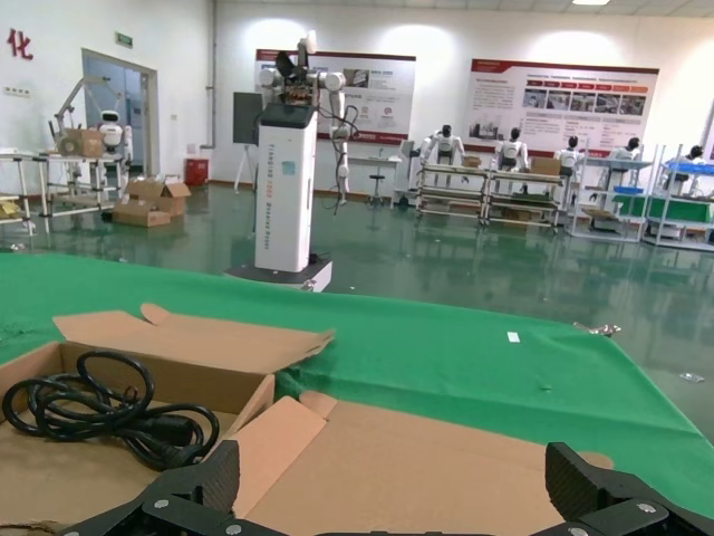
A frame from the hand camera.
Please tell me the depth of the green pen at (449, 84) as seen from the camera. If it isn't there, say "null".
null
